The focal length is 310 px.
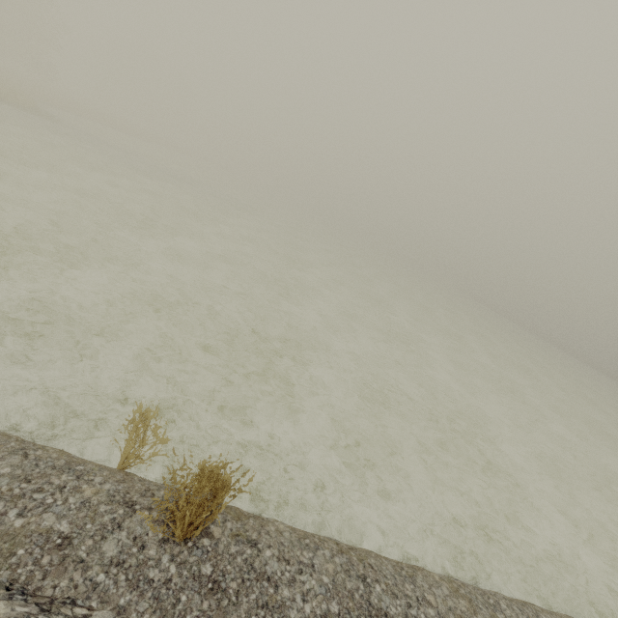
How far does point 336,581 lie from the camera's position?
2490 millimetres

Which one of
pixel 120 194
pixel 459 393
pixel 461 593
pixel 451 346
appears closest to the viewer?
pixel 461 593

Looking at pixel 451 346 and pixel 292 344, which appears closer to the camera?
pixel 292 344

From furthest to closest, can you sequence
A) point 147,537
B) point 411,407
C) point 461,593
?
point 411,407, point 461,593, point 147,537

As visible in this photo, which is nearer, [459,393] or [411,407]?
[411,407]

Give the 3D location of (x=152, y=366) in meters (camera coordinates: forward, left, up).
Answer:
(5.36, 2.72, -1.00)

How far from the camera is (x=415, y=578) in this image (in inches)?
113

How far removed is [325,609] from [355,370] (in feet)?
22.5

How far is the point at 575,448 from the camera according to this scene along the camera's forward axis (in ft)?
38.2

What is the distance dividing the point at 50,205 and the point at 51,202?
293 mm

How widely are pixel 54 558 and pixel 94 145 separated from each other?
25214 mm

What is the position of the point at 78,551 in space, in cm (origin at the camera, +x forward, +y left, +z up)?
(194, 144, -152)

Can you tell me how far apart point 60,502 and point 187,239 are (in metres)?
11.7

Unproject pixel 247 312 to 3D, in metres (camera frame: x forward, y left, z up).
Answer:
(9.16, 1.82, -0.10)

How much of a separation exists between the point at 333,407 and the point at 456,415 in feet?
15.8

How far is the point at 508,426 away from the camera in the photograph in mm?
10555

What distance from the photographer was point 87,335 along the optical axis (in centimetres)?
532

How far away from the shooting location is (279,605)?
2.16 metres

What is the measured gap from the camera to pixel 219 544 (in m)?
2.35

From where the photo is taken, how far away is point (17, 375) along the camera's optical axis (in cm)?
409

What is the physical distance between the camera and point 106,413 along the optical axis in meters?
4.18
